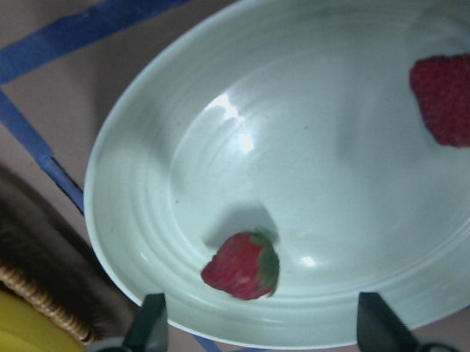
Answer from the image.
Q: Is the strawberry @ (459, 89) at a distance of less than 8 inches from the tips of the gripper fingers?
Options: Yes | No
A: Yes
